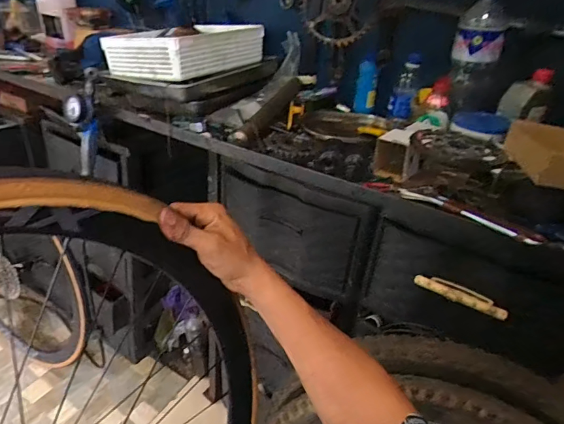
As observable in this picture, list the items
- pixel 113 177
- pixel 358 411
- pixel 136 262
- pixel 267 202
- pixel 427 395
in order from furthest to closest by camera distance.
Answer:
pixel 136 262 > pixel 113 177 > pixel 267 202 > pixel 427 395 > pixel 358 411

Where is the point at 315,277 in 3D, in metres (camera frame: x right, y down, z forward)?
(0.068, 0.134, 0.860)

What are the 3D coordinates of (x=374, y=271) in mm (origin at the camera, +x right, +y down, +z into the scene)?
(171, 111, 798)

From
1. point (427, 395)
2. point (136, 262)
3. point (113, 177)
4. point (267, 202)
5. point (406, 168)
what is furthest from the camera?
point (136, 262)

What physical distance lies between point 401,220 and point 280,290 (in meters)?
0.35

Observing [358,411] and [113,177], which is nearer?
[358,411]

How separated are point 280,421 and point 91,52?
100.0cm

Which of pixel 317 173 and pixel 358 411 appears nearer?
pixel 358 411

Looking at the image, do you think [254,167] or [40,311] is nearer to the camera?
[254,167]

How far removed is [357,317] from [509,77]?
53.5 cm

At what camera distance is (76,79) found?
1115 mm

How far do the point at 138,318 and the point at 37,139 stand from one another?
0.64 meters

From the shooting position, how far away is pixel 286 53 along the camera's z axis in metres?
1.09

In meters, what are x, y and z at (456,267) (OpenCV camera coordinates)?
(0.301, 0.098, 0.748)

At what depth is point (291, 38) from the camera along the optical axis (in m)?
1.08

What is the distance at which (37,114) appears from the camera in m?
1.18

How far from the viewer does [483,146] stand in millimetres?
751

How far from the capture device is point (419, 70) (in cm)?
92.9

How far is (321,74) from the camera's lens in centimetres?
108.9

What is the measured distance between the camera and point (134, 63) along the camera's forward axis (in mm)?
929

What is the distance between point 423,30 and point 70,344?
1.35 meters

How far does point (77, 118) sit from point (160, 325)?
0.76 meters

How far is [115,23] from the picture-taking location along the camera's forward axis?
4.368 ft
